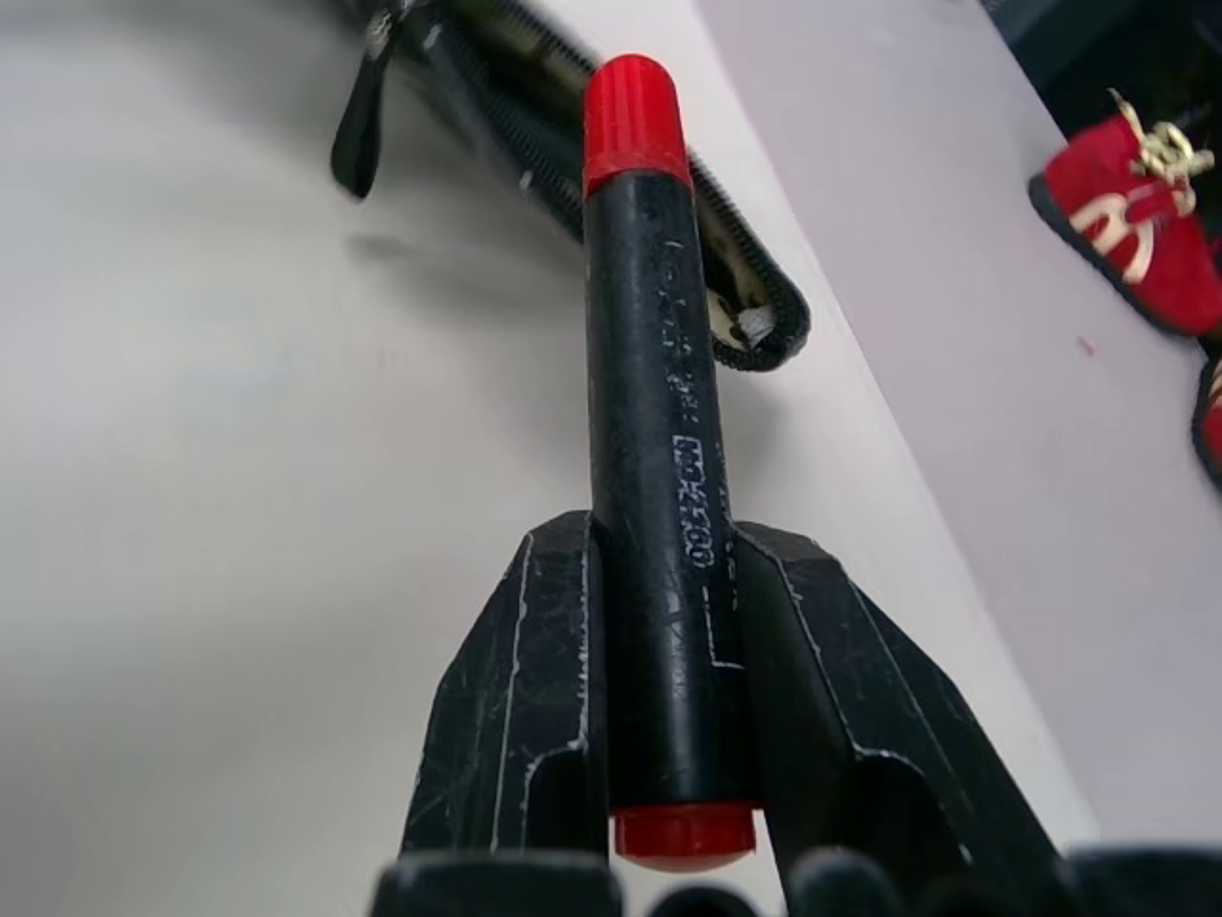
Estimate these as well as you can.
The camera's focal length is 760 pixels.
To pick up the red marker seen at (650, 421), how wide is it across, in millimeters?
17 mm
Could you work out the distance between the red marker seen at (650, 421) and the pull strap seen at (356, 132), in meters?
Roughly 0.165 m in a straight line.
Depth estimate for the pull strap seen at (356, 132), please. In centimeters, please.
Close to 21.1 cm.
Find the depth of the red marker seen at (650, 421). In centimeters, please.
9.4 cm.
